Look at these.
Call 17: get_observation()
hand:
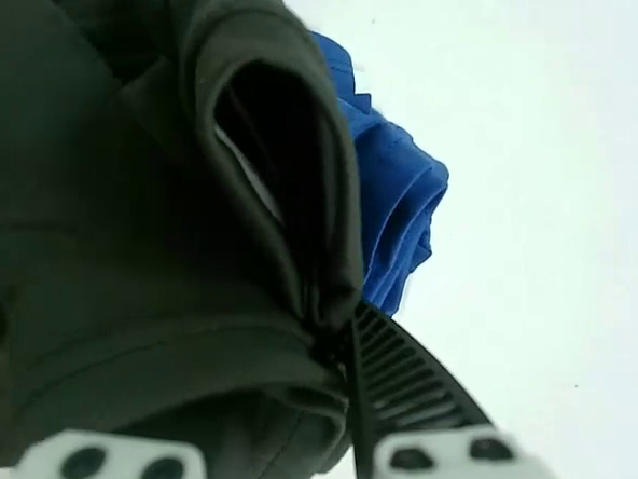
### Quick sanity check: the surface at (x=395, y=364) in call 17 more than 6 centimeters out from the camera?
Yes.

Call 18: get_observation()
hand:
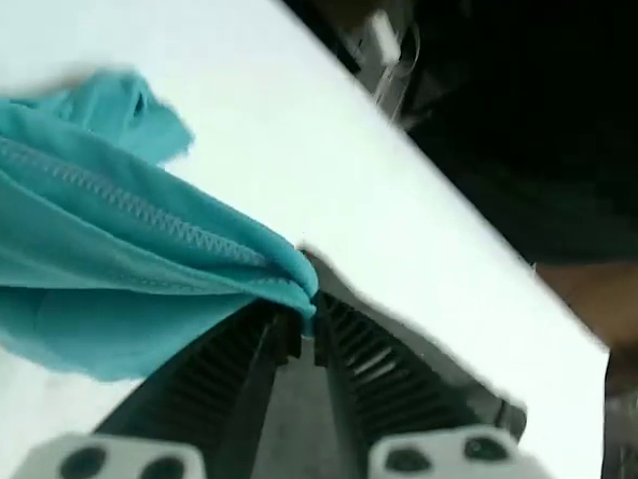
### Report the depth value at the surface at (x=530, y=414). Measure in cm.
43.9 centimeters from the camera.

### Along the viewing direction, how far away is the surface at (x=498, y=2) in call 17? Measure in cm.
That's 21.7 centimeters.

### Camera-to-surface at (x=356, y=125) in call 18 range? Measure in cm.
About 41.1 centimeters.

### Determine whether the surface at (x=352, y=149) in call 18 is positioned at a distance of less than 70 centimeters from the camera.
Yes.

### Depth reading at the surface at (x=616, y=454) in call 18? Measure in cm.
191.9 centimeters from the camera.

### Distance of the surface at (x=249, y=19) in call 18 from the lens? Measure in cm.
Roughly 37.2 centimeters from the viewpoint.

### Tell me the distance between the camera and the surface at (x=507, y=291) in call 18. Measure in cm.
Roughly 47.3 centimeters from the viewpoint.

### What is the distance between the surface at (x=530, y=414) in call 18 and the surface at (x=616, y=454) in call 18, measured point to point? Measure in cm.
191.6 centimeters or so.

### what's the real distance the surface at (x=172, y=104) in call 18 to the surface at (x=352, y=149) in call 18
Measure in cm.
My estimate is 14.9 centimeters.

